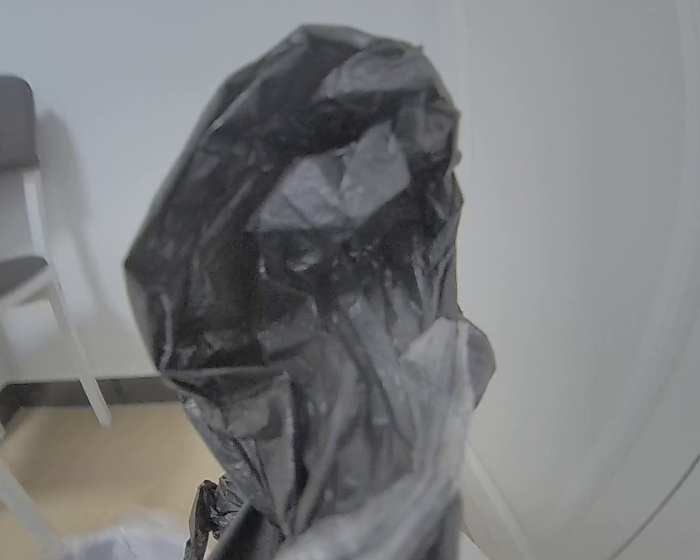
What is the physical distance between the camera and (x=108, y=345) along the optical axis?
603mm

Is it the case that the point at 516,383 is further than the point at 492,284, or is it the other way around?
the point at 492,284

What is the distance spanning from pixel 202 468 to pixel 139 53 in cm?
80.8

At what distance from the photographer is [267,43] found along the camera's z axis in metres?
0.50

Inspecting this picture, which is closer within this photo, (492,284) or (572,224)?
(572,224)

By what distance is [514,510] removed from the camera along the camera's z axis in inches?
11.96

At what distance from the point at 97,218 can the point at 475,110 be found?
67.6cm

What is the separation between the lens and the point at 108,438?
21.45 inches

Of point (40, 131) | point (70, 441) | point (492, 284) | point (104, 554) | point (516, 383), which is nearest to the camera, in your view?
point (104, 554)

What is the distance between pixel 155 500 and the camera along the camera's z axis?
42.8 centimetres

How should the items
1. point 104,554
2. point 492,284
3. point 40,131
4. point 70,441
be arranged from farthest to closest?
1. point 70,441
2. point 40,131
3. point 492,284
4. point 104,554

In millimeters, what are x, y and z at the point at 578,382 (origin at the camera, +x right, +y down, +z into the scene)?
(199, 81, 240)

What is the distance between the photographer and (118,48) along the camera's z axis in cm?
42.8

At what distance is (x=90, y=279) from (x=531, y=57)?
31.82 inches

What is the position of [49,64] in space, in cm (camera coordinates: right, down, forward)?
(-55.8, -44.9, 39.0)

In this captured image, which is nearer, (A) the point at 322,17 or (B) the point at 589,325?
(B) the point at 589,325

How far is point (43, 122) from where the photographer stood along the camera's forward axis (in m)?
0.42

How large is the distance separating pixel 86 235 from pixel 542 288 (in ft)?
2.50

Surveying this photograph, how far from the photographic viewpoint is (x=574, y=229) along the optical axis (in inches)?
9.49

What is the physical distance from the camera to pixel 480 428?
0.40m

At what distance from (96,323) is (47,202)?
290 millimetres

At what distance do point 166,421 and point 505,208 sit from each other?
0.77 meters

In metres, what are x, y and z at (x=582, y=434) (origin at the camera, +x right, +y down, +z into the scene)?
(0.205, 0.125, 0.228)
